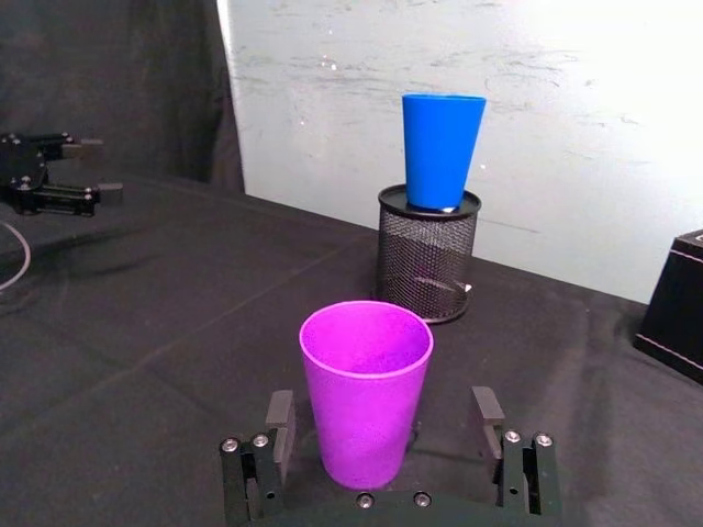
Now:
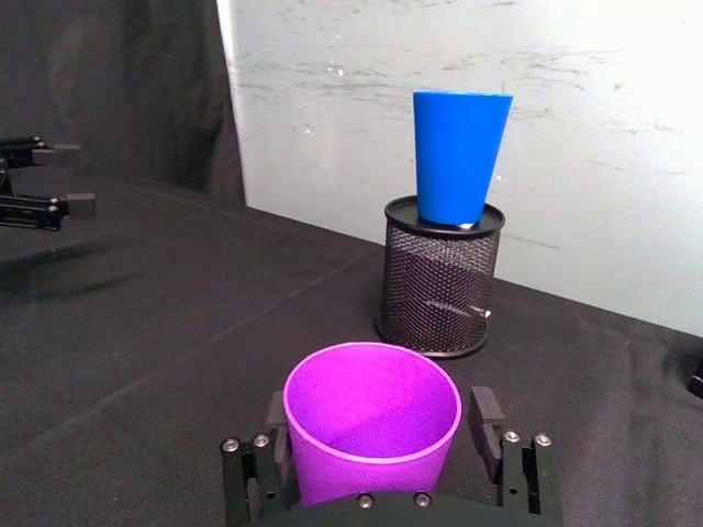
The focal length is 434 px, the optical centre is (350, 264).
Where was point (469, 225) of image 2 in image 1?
[451, 209]
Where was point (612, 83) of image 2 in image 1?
[584, 80]
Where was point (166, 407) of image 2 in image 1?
[197, 364]
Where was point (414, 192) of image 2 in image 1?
[404, 181]
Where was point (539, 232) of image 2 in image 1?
[520, 217]
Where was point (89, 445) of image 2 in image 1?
[137, 392]
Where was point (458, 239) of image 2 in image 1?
[441, 221]
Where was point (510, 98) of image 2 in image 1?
[484, 100]
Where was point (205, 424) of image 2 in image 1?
[232, 376]
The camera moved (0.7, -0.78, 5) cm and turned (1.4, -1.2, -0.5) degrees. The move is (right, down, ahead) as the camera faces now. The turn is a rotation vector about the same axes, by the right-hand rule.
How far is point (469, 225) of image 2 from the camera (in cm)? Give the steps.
Match in image 1: (451, 209)
Lens distortion: small
With the camera's turn undone = (451, 209) rotated by (-1.4, 1.2, 0.5) degrees = (461, 220)
Disparity in x = 461 - 469 = -8 px, too small to triangulate
Depth by eye ≈ 29.1 cm
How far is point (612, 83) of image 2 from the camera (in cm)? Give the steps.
Match in image 1: (584, 80)
Lens distortion: small
With the camera's turn undone = (584, 80) rotated by (-1.4, 1.2, 0.5) degrees = (595, 92)
Disparity in x = 595 - 612 = -17 px
Pixels from centre = 595 - 350 = 245 px
Depth = (focal length · move right - pixels from centre · move ahead) / disparity = (434 · 0.7 - 245 · 5) / (-17) = (303.8 - 1225) / (-17) = -921.2 / (-17) = 54.2 cm
